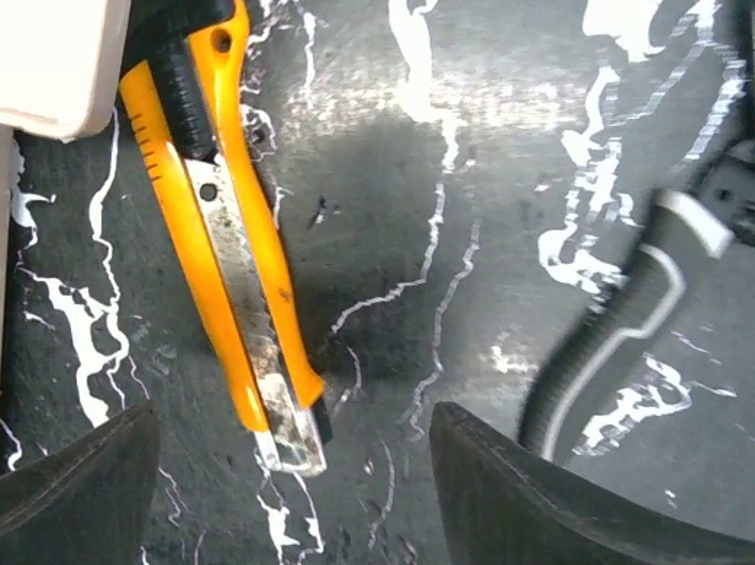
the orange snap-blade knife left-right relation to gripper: left
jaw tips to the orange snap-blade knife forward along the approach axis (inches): 3.3
